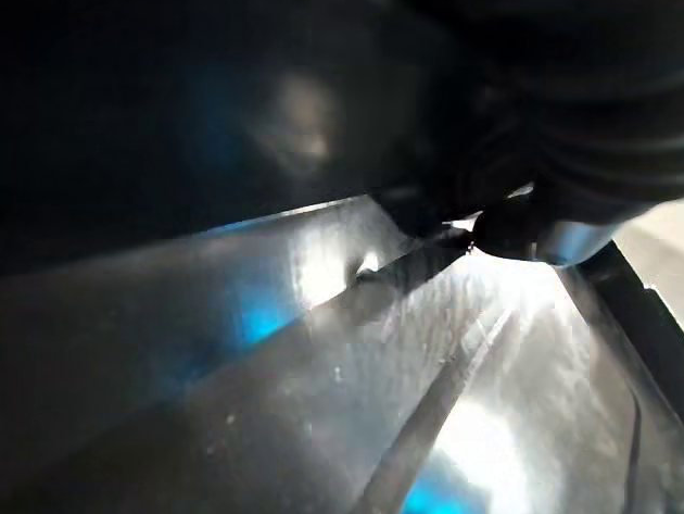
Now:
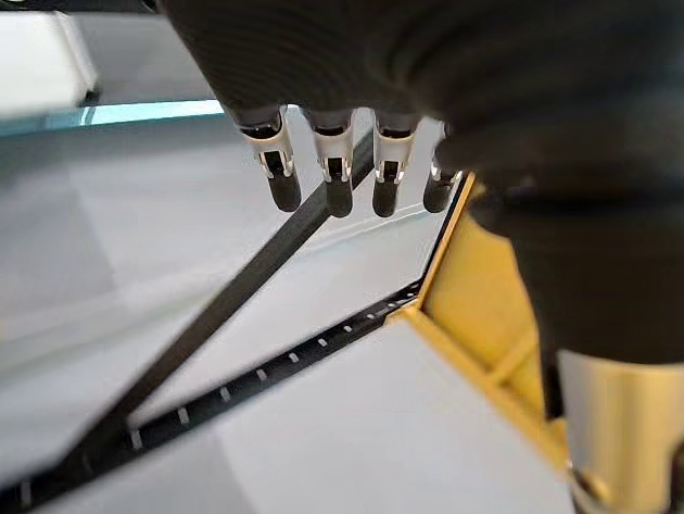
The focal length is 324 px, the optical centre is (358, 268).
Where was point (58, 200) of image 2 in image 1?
out of view
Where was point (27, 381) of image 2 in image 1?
out of view
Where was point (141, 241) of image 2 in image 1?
out of view
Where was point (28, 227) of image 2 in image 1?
out of view
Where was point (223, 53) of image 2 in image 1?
on the gripper
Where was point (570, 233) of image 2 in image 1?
on the gripper
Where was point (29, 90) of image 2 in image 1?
out of view
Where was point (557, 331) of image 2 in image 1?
on the gripper
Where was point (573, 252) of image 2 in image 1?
on the gripper
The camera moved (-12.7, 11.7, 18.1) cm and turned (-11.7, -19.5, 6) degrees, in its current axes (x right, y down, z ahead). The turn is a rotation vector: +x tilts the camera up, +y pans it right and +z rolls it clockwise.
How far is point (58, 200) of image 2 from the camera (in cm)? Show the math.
Match in image 1: out of view, so can't triangulate
Depth by eye ≈ 105.5 cm
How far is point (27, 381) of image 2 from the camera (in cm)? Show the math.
Match in image 1: out of view, so can't triangulate
Depth by eye ≈ 67.5 cm
